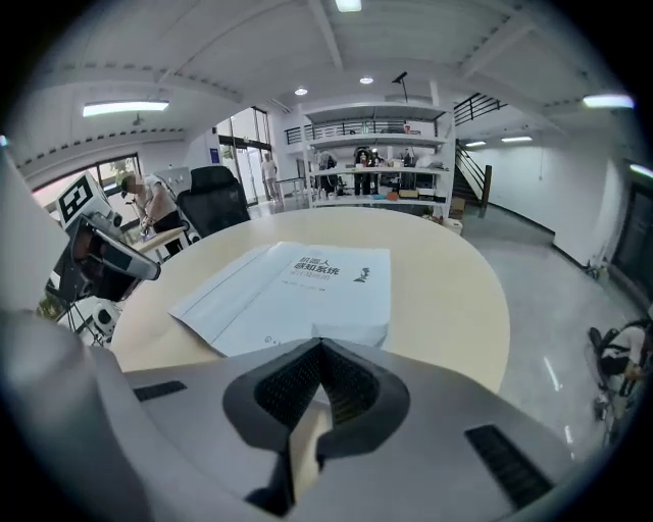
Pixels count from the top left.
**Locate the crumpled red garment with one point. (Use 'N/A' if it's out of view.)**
N/A

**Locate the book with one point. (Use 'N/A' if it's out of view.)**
(x=295, y=286)

